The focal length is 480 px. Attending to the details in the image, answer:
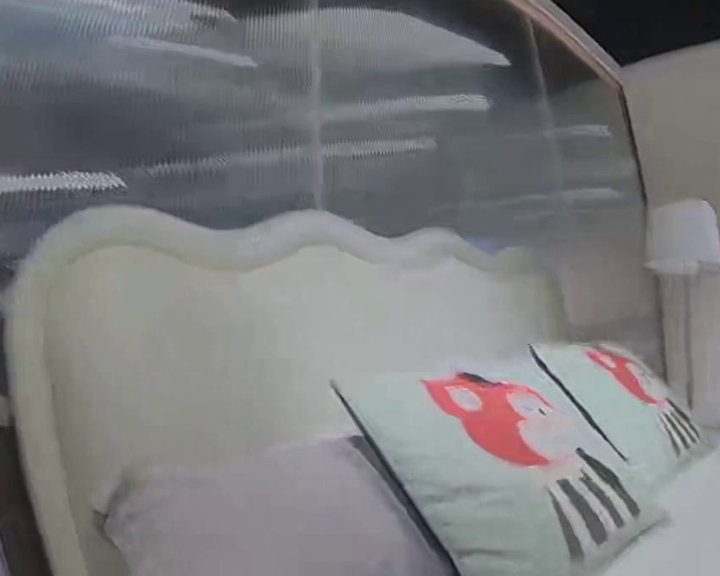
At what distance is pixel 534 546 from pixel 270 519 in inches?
12.07

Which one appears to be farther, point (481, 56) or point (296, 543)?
point (481, 56)

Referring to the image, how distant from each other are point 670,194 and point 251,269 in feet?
8.96

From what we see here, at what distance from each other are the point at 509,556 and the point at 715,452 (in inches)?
31.90

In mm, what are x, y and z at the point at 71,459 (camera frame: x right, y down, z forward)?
(-439, 210, 608)

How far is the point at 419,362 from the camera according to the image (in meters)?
1.06

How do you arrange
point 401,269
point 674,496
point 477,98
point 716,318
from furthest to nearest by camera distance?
1. point 716,318
2. point 477,98
3. point 401,269
4. point 674,496

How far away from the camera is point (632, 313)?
84.52 inches

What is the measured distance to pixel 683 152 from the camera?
2.52m

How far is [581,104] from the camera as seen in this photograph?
2.30 meters

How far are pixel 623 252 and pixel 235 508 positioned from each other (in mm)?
2306

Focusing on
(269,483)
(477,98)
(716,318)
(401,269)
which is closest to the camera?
(269,483)

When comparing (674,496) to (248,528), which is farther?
(674,496)

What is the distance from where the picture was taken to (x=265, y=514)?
50.9cm

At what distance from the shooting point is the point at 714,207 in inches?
91.97

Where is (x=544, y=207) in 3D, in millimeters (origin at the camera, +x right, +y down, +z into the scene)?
(677, -331, 1741)

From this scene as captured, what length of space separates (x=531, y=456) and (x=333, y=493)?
0.26 meters

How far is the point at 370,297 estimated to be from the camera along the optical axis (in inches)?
40.94

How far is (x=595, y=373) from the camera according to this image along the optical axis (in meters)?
0.92

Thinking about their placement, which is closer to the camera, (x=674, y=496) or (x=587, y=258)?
(x=674, y=496)

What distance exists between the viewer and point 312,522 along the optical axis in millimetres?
513

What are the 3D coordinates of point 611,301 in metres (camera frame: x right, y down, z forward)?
(1.134, 0.021, 1.990)

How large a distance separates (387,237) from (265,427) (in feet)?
1.77
